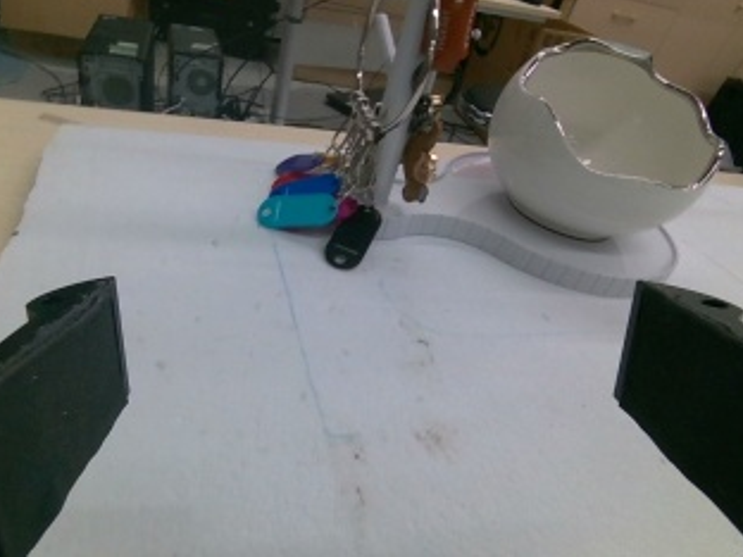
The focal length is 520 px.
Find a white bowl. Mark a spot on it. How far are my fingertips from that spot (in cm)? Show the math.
Where the fingertips would meet: pixel (363, 305), depth: about 11.4 cm
White bowl: pixel (603, 146), depth: about 37.5 cm
Forward = object depth - fingertip depth = 37.5 - 11.4 = 26.1 cm
Right of the fingertips: about 19.8 cm
Down from the fingertips: about -9.9 cm
Total distance = sqrt(forward^2 + right^2 + down^2) = sqrt(26.1^2 + 19.8^2 + (-9.9)^2) = 34.2 cm
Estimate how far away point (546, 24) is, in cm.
205.7
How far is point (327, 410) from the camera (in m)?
0.208
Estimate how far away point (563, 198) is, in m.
0.307
